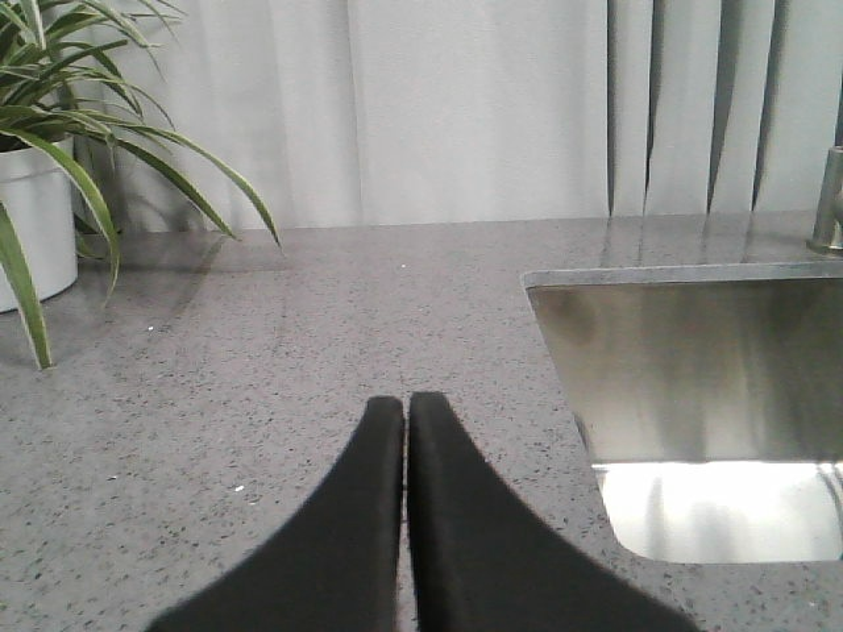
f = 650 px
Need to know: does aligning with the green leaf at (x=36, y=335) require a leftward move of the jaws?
Yep.
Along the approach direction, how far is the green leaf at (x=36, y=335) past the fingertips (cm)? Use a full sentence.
The gripper's remaining advance to be level with the green leaf at (x=36, y=335) is 29.1 cm.
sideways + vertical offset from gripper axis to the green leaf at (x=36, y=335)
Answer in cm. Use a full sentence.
The in-plane displacement from the gripper axis to the green leaf at (x=36, y=335) amounts to 23.5 cm left and 11.5 cm down.
